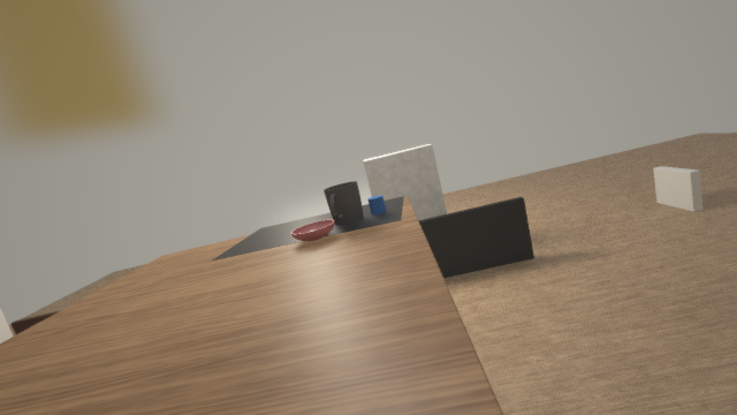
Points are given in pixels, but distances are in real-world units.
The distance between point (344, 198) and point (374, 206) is 8.9 cm.
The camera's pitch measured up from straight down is 80 deg.
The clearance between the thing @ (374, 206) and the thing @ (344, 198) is 1.8 cm.
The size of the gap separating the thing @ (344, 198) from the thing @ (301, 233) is 1.0 cm.
